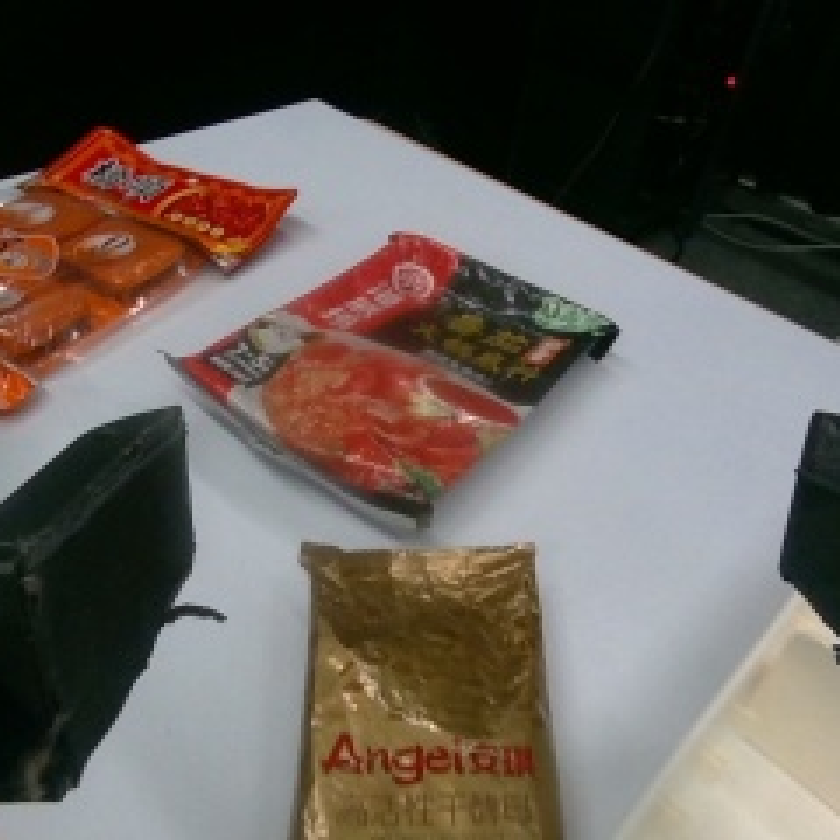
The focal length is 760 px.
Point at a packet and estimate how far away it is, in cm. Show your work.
Pixel: (425, 747)
Endpoints: (309, 691), (544, 691)
Apparent span = 544 - 309 = 235 px
Actual span ~ 7.9 cm
Distance = focal length * actual span / apparent span = 760 * 7.9 / 235 = 25.5 cm
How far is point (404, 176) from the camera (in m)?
0.608
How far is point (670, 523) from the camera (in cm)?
35.4
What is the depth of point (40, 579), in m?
0.062
